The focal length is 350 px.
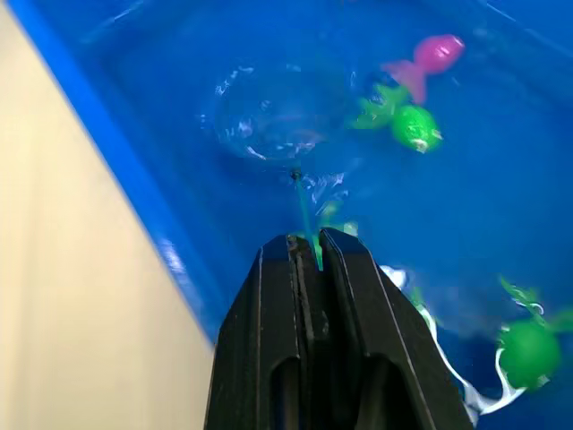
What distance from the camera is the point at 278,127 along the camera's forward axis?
156 millimetres

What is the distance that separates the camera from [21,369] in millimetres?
161

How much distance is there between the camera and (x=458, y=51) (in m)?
0.164

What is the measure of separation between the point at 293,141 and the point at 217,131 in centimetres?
3.4

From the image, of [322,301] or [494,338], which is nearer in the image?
[322,301]

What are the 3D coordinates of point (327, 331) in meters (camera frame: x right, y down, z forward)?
(0.007, 0.021, 0.062)

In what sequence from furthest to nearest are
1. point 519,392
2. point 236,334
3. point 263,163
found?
point 263,163 > point 519,392 > point 236,334

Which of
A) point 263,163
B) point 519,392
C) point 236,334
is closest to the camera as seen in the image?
point 236,334

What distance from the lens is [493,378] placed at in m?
0.114

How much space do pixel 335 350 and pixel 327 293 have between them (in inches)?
0.46

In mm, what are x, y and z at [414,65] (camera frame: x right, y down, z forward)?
(59, -68, 163)

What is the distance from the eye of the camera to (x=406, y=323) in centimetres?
6.1

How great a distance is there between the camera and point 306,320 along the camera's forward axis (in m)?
0.063

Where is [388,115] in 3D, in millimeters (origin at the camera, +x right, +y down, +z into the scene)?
(44, -43, 154)

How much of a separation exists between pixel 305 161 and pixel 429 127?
0.176 ft

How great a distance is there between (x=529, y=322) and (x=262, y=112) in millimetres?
131

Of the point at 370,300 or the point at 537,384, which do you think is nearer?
the point at 370,300

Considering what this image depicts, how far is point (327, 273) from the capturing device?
7.4cm

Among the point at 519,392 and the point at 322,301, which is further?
the point at 519,392

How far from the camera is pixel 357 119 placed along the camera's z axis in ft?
0.510

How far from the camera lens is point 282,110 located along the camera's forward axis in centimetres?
16.0

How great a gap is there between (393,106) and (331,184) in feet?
0.154

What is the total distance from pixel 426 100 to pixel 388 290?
0.119 metres
